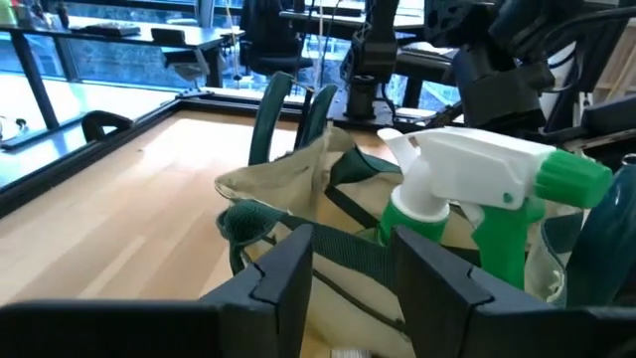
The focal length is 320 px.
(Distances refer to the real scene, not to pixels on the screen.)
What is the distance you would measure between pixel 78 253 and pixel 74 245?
15 millimetres

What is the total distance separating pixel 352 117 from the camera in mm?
623

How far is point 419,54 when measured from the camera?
101.3 cm

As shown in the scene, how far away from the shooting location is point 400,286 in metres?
0.093

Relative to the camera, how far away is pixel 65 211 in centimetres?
35.5

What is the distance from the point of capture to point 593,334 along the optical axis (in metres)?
0.035

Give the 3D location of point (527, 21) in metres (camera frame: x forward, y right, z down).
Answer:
(0.261, 0.169, -0.132)

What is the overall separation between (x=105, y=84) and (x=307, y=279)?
4.218m

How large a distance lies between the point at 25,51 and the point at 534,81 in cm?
311.8

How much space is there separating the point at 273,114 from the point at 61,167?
1.151 feet

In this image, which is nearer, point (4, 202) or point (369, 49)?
point (4, 202)

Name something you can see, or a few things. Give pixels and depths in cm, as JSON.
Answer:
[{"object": "office chair", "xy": [268, 40], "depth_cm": 269.1}]

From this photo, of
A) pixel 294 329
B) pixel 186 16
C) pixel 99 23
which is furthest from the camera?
pixel 186 16

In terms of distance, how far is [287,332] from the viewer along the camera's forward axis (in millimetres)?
67

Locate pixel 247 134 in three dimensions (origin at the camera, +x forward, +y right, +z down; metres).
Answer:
(0.578, -0.131, -0.085)

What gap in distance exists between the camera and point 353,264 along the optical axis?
6.39 inches

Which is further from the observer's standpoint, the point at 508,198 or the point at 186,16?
the point at 186,16

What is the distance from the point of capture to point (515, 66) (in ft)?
0.927
